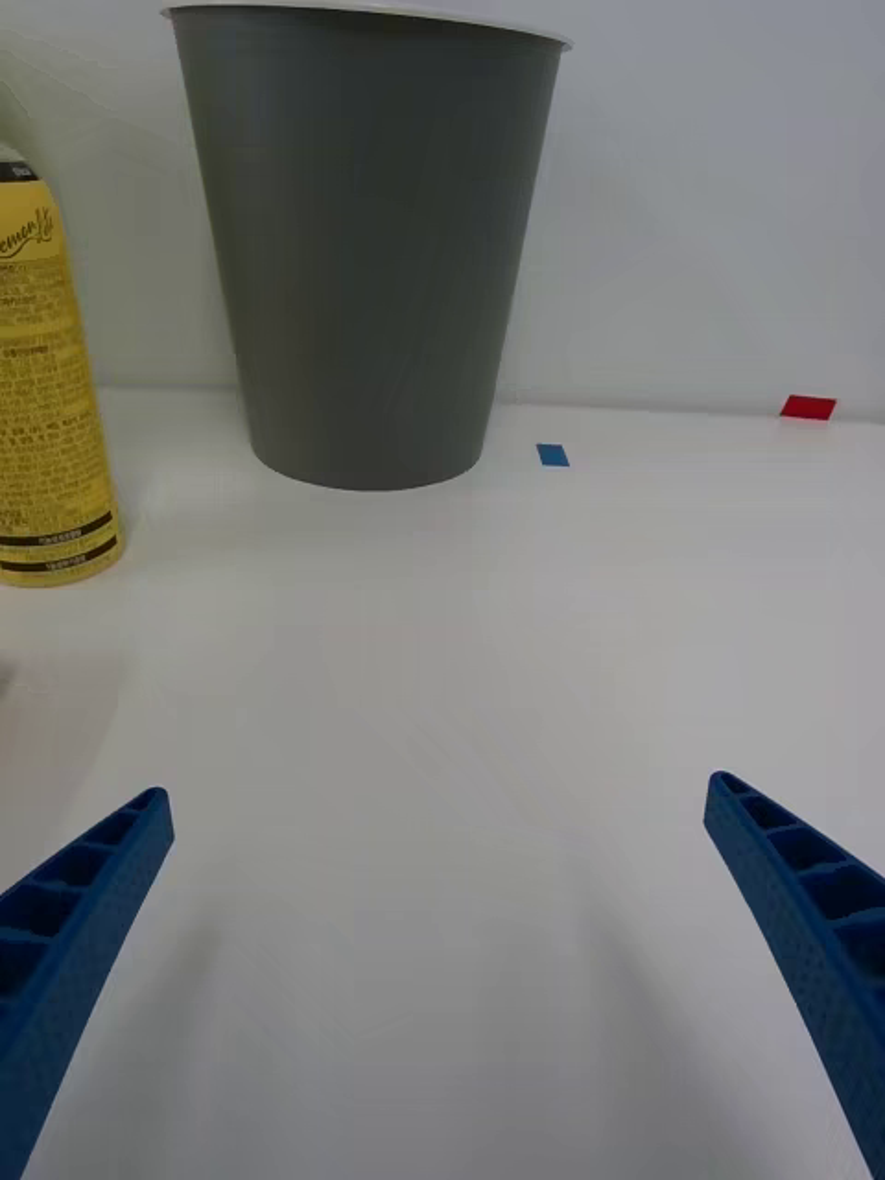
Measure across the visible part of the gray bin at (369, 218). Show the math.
Physical size ≈ 22.8 cm
Opposite edges: (324, 484), (369, 12)
Size in pixels = √((369 − 324)² + (484 − 12)²) = 474 px
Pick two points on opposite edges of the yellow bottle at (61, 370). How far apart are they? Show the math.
Physical size ≈ 14.9 cm
Opposite edges: (61, 225), (61, 583)
Size in pixels = 583 − 225 = 358 px
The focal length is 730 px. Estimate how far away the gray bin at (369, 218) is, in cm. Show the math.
Depth = focal length × physical size ÷ size in pixels = 730 × 22.8 ÷ 474 = 35.1 cm
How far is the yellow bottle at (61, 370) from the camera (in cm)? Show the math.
Depth = focal length × physical size ÷ size in pixels = 730 × 14.9 ÷ 358 = 30.4 cm
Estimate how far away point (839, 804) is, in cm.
25.3
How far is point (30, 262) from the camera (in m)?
0.266
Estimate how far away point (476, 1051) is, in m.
0.177
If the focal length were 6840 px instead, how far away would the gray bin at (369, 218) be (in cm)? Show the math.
Depth = focal length × physical size ÷ size in pixels = 6840 × 22.8 ÷ 474 = 329.0 cm
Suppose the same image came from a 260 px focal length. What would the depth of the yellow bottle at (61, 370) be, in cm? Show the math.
Depth = focal length × physical size ÷ size in pixels = 260 × 14.9 ÷ 358 = 10.8 cm
